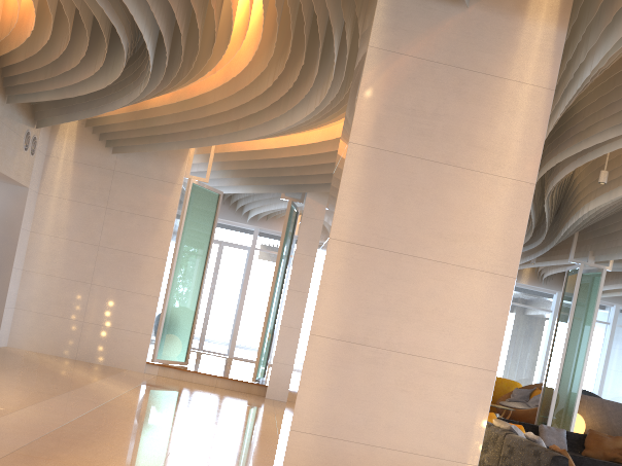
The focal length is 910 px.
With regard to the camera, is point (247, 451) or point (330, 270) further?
point (247, 451)

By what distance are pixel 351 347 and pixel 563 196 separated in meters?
8.86

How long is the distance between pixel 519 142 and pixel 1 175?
986 cm

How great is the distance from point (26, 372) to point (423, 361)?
7.54 metres

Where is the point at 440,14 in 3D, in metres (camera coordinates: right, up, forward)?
(0.83, 1.39, 6.03)

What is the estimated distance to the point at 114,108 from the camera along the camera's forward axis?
11863 millimetres

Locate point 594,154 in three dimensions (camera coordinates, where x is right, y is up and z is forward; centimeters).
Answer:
(281, 77, 907)

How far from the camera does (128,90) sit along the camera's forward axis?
11251 millimetres

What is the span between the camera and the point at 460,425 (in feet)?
19.0

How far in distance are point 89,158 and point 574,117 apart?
9149 mm

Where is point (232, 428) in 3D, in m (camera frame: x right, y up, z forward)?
(-0.90, -2.22, 10.26)

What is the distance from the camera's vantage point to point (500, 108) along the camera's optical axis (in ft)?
19.7

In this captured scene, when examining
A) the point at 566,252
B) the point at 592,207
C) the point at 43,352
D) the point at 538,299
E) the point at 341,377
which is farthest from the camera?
the point at 538,299

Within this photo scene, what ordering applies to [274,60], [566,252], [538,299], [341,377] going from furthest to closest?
[538,299], [566,252], [274,60], [341,377]

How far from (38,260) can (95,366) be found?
6.90ft

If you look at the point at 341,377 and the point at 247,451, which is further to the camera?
the point at 247,451

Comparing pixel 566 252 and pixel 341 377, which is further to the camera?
pixel 566 252

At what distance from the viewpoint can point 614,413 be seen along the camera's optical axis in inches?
717

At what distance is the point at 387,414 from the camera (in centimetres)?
577

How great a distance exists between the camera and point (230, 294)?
22968 mm

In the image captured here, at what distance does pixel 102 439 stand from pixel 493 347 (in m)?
3.68

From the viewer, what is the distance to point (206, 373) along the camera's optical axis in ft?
50.7

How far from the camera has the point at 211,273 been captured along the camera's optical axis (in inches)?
906
